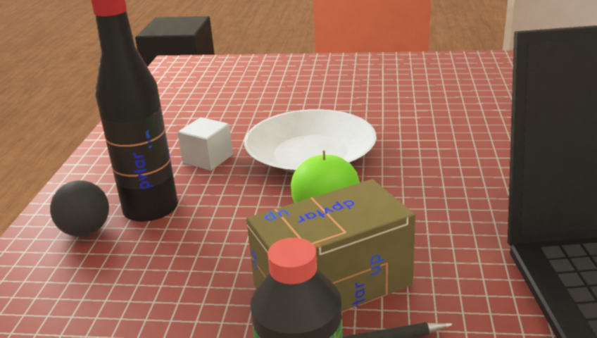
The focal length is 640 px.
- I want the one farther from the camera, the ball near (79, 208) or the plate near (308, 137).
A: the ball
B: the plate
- B
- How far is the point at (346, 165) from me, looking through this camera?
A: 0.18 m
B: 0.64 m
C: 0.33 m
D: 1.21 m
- B
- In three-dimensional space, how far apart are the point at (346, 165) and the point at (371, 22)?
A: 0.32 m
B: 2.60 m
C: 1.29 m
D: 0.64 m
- C
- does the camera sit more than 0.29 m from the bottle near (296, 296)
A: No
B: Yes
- B
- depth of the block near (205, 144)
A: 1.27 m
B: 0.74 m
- B
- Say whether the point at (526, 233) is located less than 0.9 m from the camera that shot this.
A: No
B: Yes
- B
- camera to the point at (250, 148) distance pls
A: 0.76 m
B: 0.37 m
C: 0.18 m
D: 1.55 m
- A
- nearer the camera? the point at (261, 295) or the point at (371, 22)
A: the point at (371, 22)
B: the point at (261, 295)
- B
